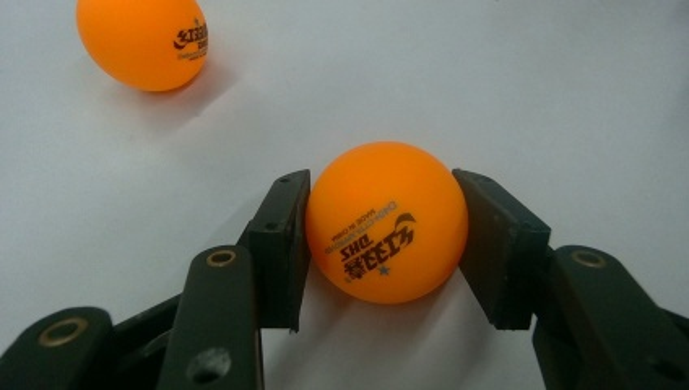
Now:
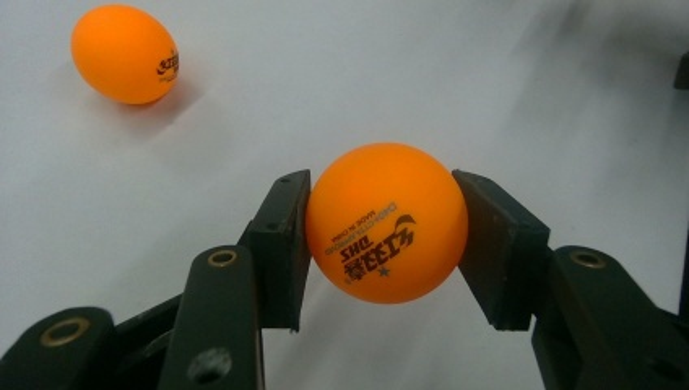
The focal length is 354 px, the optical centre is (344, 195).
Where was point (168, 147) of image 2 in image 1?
[190, 143]
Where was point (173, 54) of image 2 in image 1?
[197, 24]
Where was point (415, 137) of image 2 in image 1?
[519, 129]
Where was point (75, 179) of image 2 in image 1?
[79, 182]
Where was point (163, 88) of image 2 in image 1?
[186, 70]
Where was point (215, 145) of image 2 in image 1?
[247, 141]
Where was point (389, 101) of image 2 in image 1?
[480, 82]
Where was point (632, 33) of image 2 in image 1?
out of view
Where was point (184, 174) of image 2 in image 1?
[206, 178]
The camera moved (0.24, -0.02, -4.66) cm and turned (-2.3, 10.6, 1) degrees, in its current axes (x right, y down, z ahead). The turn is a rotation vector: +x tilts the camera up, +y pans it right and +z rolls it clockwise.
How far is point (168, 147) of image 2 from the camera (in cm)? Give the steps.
Match in image 1: (190, 143)
Lens distortion: small
Corrected for the turn = (190, 143) rotated by (2.3, -10.6, -1) degrees = (102, 126)
Shift in x = 102 - 168 = -66 px
Pixels from centre = 102 - 344 = -242 px
Depth = (focal length * move right - pixels from centre * move ahead) / shift = (354 * 0.24 - (-242) * (-4.66)) / (-66) = (84.96 - 1127.72) / (-66) = -1042.76 / (-66) = 15.8 cm
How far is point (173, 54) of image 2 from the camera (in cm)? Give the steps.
Match in image 1: (197, 24)
Lens distortion: small
Corrected for the turn = (197, 24) rotated by (2.3, -10.6, -1) degrees = (105, -10)
Shift in x = 105 - 173 = -68 px
Pixels from centre = 105 - 344 = -239 px
Depth = (focal length * move right - pixels from centre * move ahead) / shift = (354 * 0.24 - (-239) * (-4.66)) / (-68) = (84.96 - 1113.74) / (-68) = -1028.78 / (-68) = 15.1 cm
